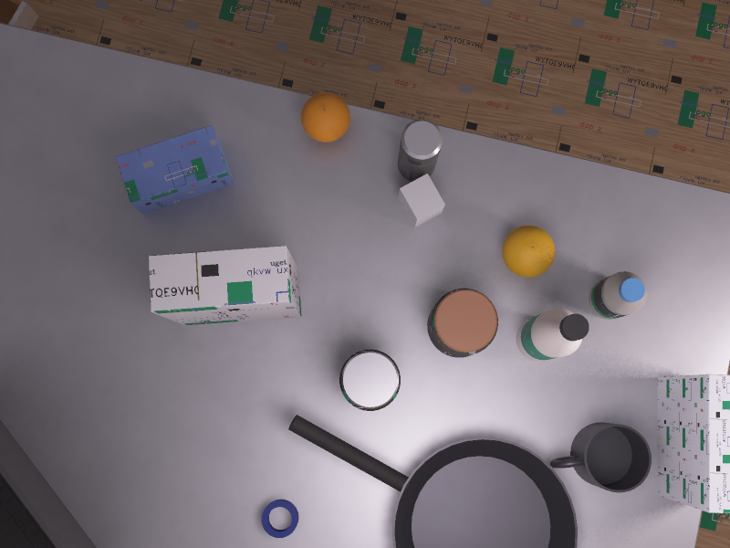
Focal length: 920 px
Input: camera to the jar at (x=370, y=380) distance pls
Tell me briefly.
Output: That's 1.14 m.
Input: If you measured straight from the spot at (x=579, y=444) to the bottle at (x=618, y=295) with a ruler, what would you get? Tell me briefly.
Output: They're about 0.20 m apart.
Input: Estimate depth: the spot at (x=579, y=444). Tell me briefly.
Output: Roughly 1.21 m.
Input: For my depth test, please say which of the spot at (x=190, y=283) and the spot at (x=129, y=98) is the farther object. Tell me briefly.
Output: The spot at (x=129, y=98) is more distant.
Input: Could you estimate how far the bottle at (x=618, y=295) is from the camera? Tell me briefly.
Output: The depth is 1.18 m.
